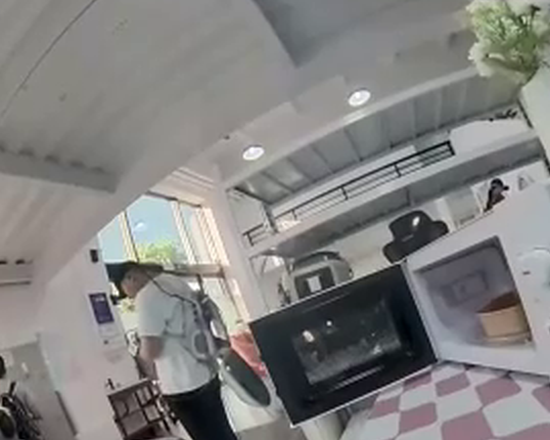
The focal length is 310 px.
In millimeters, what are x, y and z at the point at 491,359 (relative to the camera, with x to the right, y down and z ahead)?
(342, 209, 374)

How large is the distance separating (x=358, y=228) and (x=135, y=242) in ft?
15.985

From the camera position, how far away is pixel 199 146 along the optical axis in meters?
2.801

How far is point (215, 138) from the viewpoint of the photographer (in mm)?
2753

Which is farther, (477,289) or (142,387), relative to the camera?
(142,387)

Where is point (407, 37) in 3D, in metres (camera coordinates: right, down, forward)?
(0.875, -1.418, 2.163)

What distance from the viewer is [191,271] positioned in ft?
20.344

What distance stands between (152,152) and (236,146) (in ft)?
11.053

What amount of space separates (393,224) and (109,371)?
4042mm

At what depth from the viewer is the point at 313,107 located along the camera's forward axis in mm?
5528

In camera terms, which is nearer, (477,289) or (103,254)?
(477,289)

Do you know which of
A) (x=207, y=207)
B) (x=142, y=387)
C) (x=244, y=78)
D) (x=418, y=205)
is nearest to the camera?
(x=418, y=205)

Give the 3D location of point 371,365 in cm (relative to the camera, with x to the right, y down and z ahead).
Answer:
(18.8, 29.2, 56.0)

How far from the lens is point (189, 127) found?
8.931ft

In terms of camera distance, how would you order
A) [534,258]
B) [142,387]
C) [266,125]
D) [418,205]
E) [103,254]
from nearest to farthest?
1. [534,258]
2. [418,205]
3. [142,387]
4. [103,254]
5. [266,125]

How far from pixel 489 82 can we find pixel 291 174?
127.2cm

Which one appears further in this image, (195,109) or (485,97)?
(195,109)

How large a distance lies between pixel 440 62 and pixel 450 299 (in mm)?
4607

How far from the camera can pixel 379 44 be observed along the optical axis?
7.289 ft

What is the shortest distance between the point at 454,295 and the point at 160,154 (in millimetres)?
2765

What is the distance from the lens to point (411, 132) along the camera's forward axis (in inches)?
74.66

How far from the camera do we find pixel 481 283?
23.60 inches

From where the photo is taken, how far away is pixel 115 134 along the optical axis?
2599 mm
